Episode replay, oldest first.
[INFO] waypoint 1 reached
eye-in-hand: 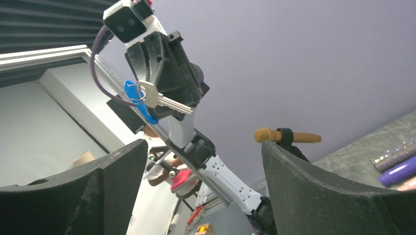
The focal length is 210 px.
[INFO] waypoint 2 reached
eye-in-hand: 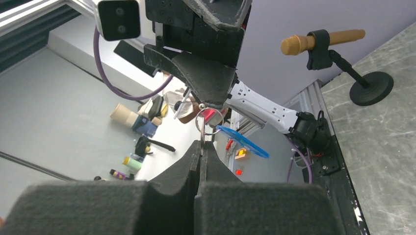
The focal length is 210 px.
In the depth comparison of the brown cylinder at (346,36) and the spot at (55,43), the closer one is the brown cylinder at (346,36).
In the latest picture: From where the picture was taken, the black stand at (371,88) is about 59.4 cm away.
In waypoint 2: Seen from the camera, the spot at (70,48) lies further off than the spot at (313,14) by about 225.8 cm.
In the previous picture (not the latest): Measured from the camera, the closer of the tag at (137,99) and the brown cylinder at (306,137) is the tag.
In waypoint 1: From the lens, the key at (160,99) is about 20.5 cm away.
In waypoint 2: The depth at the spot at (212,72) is 20.0 cm.
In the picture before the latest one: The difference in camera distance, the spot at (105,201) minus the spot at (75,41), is -294.2 cm.
